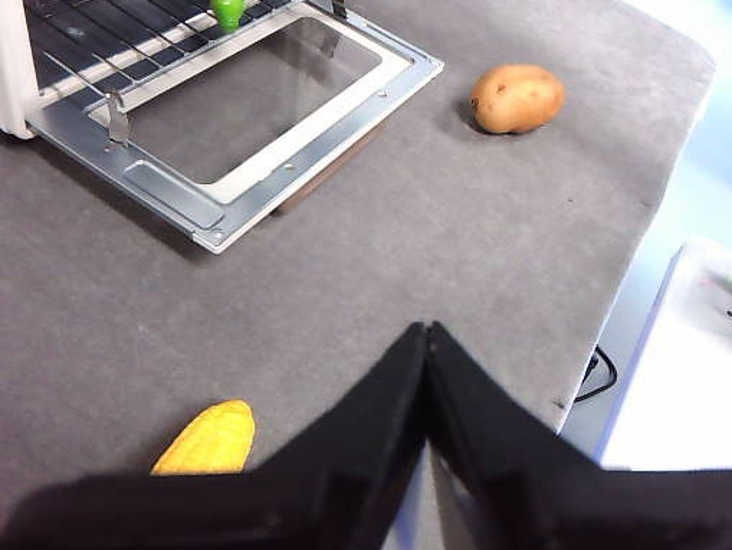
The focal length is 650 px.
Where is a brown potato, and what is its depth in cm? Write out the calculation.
Position in the image: (519, 97)
Endpoints: (469, 98), (564, 98)
Span in pixels = 564 - 469 = 95 px
Physical span ≈ 8.9 cm
Depth = focal length · physical span / span in pixels = 650 · 8.9 / 95 = 60.9 cm
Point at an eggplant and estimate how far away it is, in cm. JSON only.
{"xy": [229, 6], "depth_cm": 51.1}
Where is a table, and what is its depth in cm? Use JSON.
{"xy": [501, 257], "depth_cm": 51.5}
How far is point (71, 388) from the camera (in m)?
0.364
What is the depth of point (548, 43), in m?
0.752
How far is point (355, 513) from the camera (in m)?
0.067
